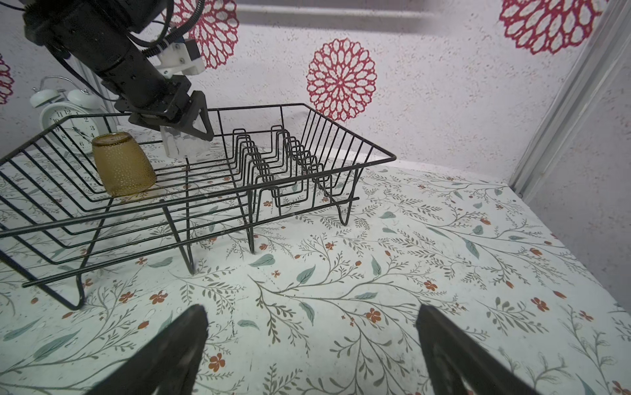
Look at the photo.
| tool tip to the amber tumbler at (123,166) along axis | 264 mm |
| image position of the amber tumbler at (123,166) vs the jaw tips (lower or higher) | Higher |
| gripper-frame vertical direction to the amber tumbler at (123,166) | Down |
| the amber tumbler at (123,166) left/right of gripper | Left |
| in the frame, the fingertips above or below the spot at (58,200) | Below |
